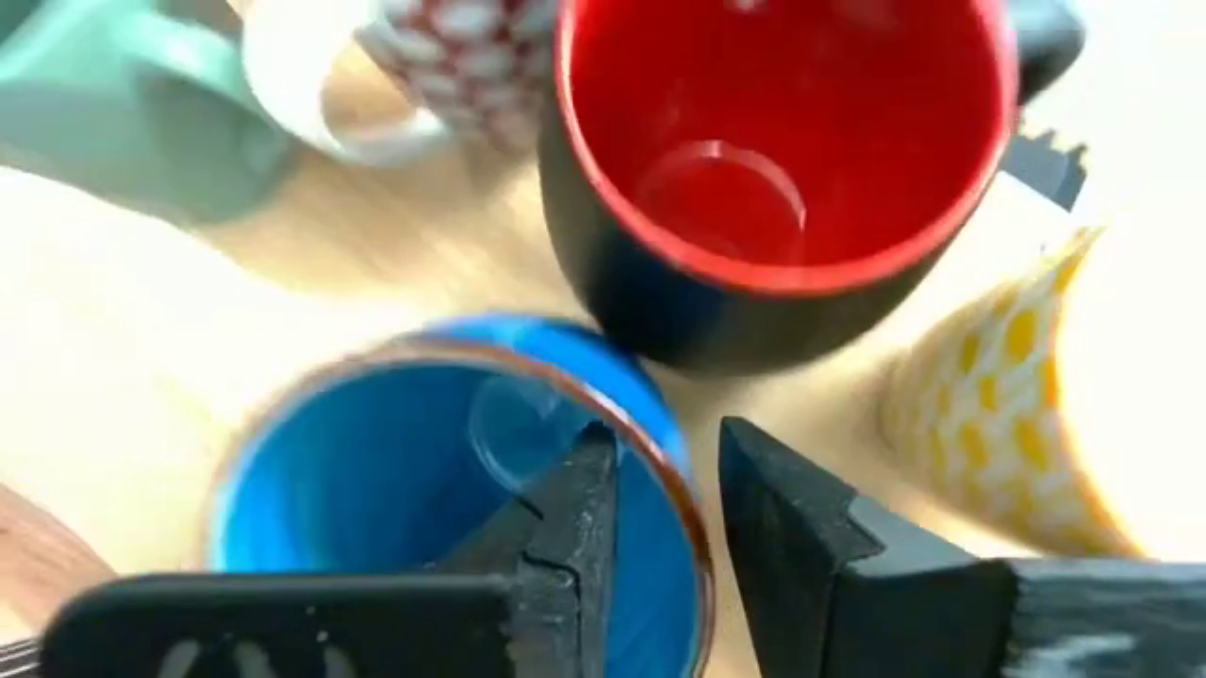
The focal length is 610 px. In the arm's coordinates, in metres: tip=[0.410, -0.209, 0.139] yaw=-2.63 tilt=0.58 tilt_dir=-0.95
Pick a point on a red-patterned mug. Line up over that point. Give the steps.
Red-patterned mug: at (462, 49)
Going straight down, the gripper lands at: (666, 459)
Error right in the image ≈ -0.051 m
Error up in the image ≈ 0.099 m
Image right, in the arm's axes = (cos(yaw), sin(yaw)) = (cos(-2.63), sin(-2.63)) = (-0.872, -0.490)
Image up, in the arm's axes = (-sin(yaw), cos(yaw)) = (0.490, -0.872)
Move = error right × image right + error up × image up = -0.051 × (-0.872, -0.490) + 0.099 × (0.490, -0.872) = (0.093, -0.061) m
New position = tip + move = (0.410, -0.209) + (0.093, -0.061) = (0.503, -0.270) m
Distance to move = √(0.093² + (-0.061)²) = 0.111 m
Lined up already (within 0.02 m)? 0.111 ≥ 0.02, so no
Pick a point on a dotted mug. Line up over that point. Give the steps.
Dotted mug: at (1037, 413)
Going straight down, the gripper lands at: (666, 459)
Error right in the image ≈ 0.066 m
Error up in the image ≈ 0.005 m
Image right, in the arm's axes = (cos(yaw), sin(yaw)) = (cos(-2.63), sin(-2.63)) = (-0.872, -0.490)
Image up, in the arm's axes = (-sin(yaw), cos(yaw)) = (0.490, -0.872)
Move = error right × image right + error up × image up = 0.066 × (-0.872, -0.490) + 0.005 × (0.490, -0.872) = (-0.055, -0.037) m
New position = tip + move = (0.410, -0.209) + (-0.055, -0.037) = (0.355, -0.246) m
Distance to move = √((-0.055)² + (-0.037)²) = 0.066 m
Lined up already (within 0.02 m)? 0.066 ≥ 0.02, so no
